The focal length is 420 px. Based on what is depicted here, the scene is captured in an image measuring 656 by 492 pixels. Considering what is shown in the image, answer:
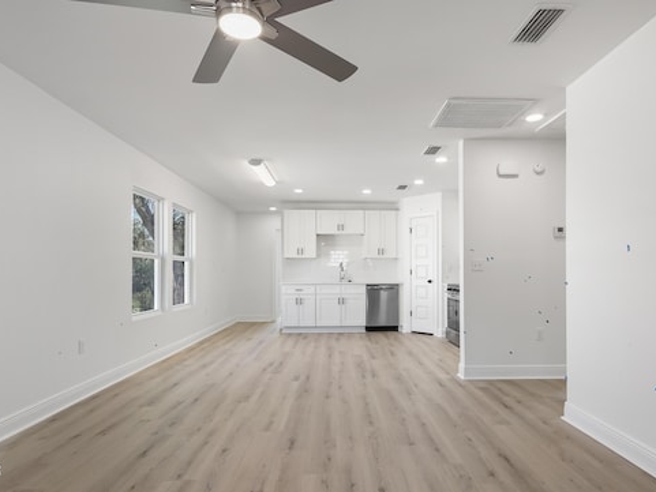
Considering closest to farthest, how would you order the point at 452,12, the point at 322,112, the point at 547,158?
the point at 452,12 → the point at 322,112 → the point at 547,158

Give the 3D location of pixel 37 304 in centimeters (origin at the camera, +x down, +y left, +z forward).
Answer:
(42, 208, 317)

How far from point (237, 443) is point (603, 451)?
223 centimetres

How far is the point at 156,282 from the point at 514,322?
4272 millimetres

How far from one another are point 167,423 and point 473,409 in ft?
7.51

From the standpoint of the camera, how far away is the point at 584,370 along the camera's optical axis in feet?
9.04

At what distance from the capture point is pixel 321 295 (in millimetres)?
7566

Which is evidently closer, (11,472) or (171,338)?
(11,472)

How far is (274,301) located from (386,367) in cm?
477

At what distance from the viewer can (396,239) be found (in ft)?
26.2

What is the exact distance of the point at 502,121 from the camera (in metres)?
3.56

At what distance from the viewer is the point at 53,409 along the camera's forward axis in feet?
10.8

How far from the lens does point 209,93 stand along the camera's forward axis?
3139mm

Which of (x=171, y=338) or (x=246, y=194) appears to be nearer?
(x=171, y=338)

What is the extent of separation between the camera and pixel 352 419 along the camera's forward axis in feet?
10.0

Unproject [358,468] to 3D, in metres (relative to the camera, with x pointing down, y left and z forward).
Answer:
(1.22, -0.17, 2.30)

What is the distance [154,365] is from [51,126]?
2810 millimetres

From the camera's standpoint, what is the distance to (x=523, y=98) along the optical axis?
3.14 metres

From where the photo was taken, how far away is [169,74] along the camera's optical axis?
2.87 meters

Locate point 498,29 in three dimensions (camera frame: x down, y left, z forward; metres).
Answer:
(-1.19, -0.94, 2.24)

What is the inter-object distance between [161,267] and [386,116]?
360 centimetres

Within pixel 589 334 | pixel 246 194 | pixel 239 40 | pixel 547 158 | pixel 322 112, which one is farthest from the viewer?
pixel 246 194

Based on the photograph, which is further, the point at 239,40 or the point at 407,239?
the point at 407,239
